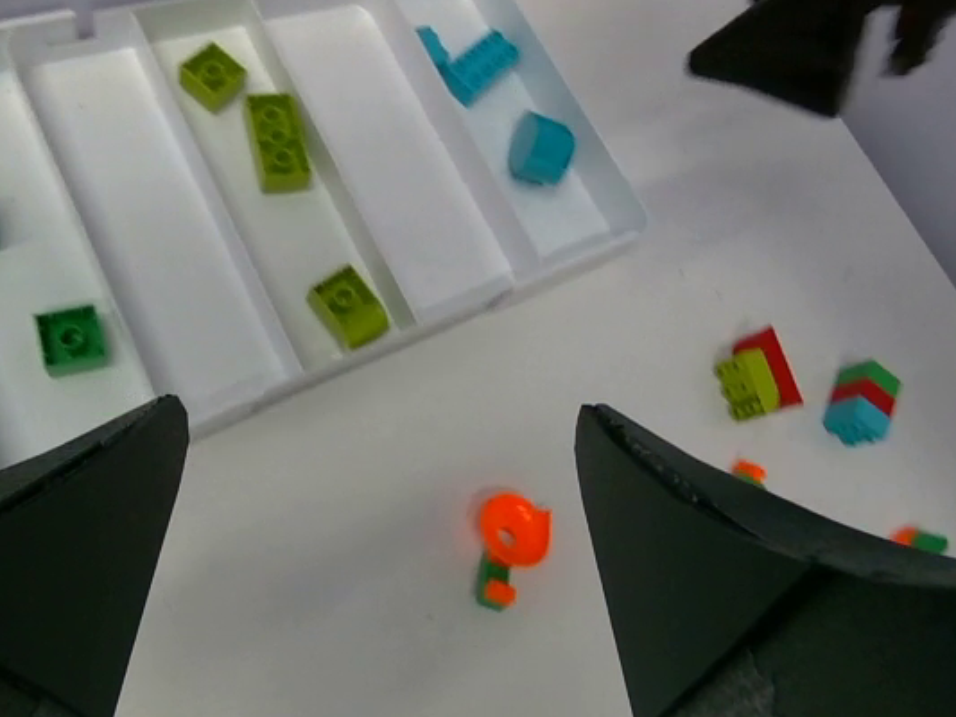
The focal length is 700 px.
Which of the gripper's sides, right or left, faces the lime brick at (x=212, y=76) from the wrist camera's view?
Left

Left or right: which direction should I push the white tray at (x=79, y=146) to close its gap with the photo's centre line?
Right

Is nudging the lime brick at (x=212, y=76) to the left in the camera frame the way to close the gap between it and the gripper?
No

